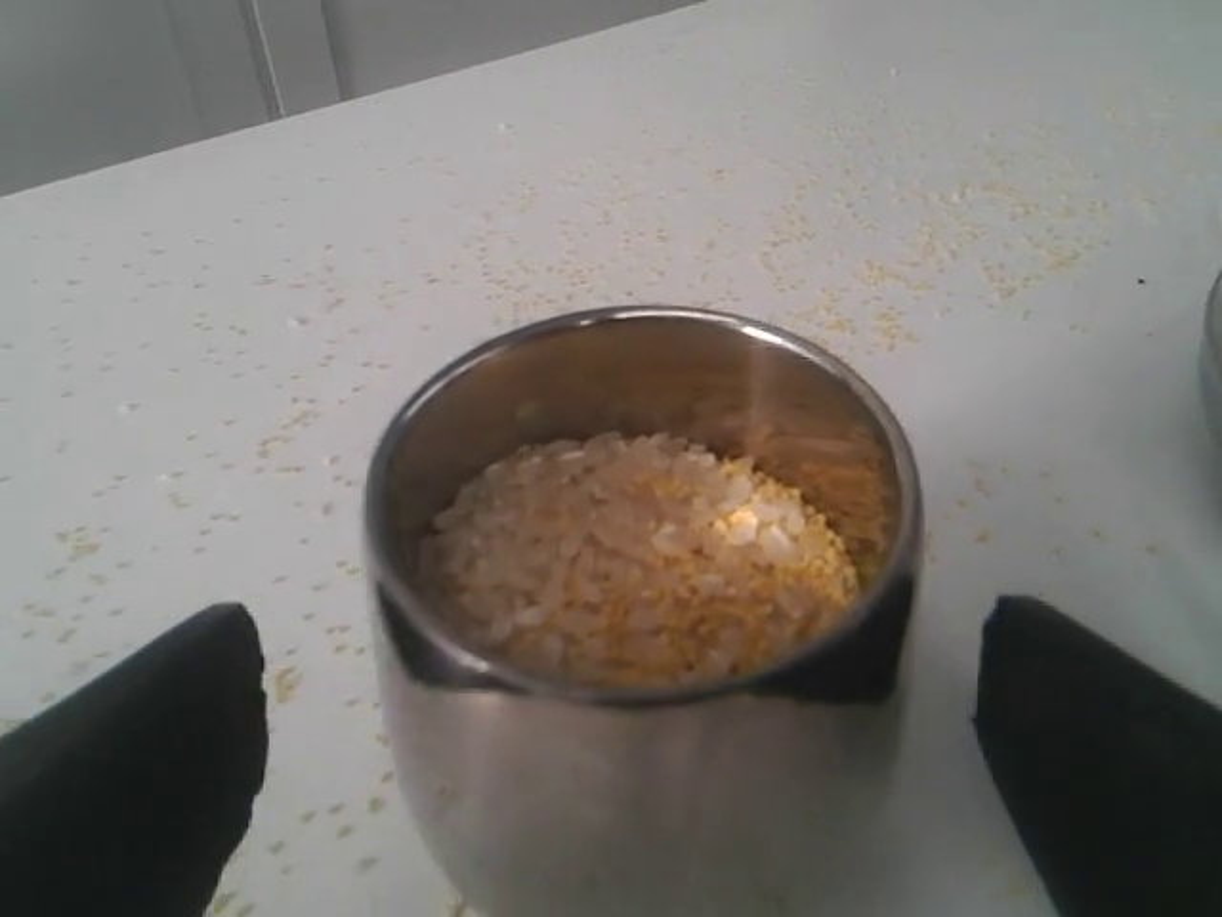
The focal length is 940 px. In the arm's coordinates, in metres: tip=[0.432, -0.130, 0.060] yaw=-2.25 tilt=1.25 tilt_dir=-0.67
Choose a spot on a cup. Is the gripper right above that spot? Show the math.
Cup: at (652, 784)
Spot straight below the gripper: (622, 669)
Offset right in the picture ≈ 0.002 m
Offset up in the picture ≈ -0.020 m
Picture right, in the arm's axes = (cos(yaw), sin(yaw)) = (cos(-2.25), sin(-2.25)) = (-0.628, -0.778)
Picture up, in the arm's axes = (-sin(yaw), cos(yaw)) = (0.778, -0.628)
Move = offset right · picture right + offset up · picture up = 0.002 · (-0.628, -0.778) + (-0.020) · (0.778, -0.628) = (-0.017, 0.011) m
New position = tip + move = (0.432, -0.130) + (-0.017, 0.011) = (0.415, -0.119) m
Distance to move = √((-0.017)² + 0.011²) = 0.02025 m
Lined up (within 0.02 m)? 0.02025 ≥ 0.02, so no
